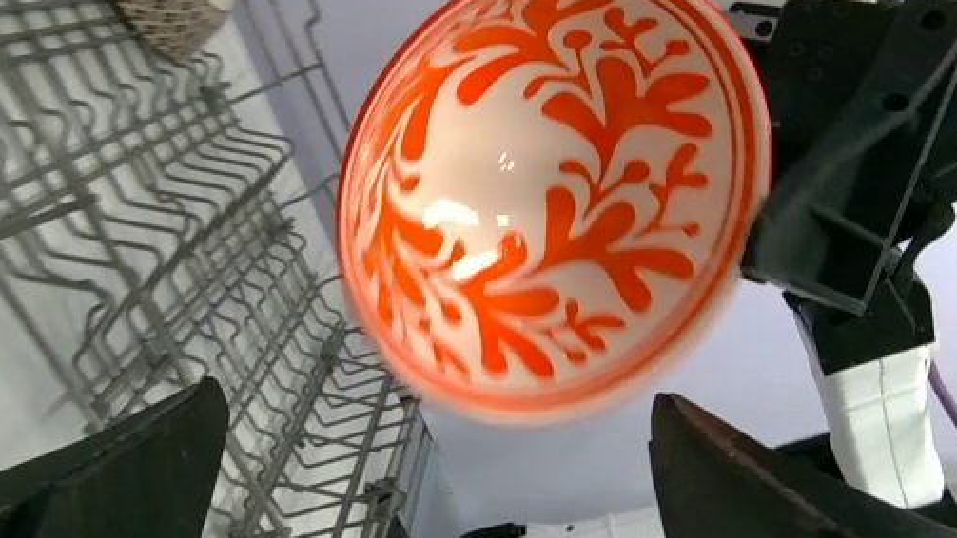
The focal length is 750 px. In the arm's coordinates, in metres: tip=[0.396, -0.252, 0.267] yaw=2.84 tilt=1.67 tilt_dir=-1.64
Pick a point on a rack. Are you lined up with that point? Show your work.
Rack: pixel (118, 187)
Spot straight below the gripper: left of the image
Gap right in the image ≈ 0.018 m
Gap up in the image ≈ 0.313 m
Image right, in the arm's axes = (cos(yaw), sin(yaw)) = (cos(2.84), sin(2.84)) = (-0.955, 0.297)
Image up, in the arm's axes = (-sin(yaw), cos(yaw)) = (-0.297, -0.955)
Move = gap right · image right + gap up · image up = 0.018 · (-0.955, 0.297) + 0.313 · (-0.297, -0.955) = (-0.110, -0.294) m
Target = tip + move = (0.396, -0.252) + (-0.110, -0.294) = (0.286, -0.546) m
Length of the move = √((-0.110)² + (-0.294)²) = 0.314 m
Lined up (within 0.02 m)? 0.314 ≥ 0.02, so no
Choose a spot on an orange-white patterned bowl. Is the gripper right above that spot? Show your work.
Orange-white patterned bowl: pixel (558, 154)
Spot straight below the gripper: left of the image
Gap right in the image ≈ -0.008 m, after correcting for the viewing angle (in raw pixels, the point is right of the landing spot)
Gap up in the image ≈ 0.075 m
Image right, in the arm's axes = (cos(yaw), sin(yaw)) = (cos(2.84), sin(2.84)) = (-0.955, 0.297)
Image up, in the arm's axes = (-sin(yaw), cos(yaw)) = (-0.297, -0.955)
Move = gap right · image right + gap up · image up = -0.008 · (-0.955, 0.297) + 0.075 · (-0.297, -0.955) = (-0.015, -0.074) m
Target = tip + move = (0.396, -0.252) + (-0.015, -0.074) = (0.381, -0.326) m
Length of the move = √((-0.015)² + (-0.074)²) = 0.076 m
Lined up (within 0.02 m)? 0.076 ≥ 0.02, so no
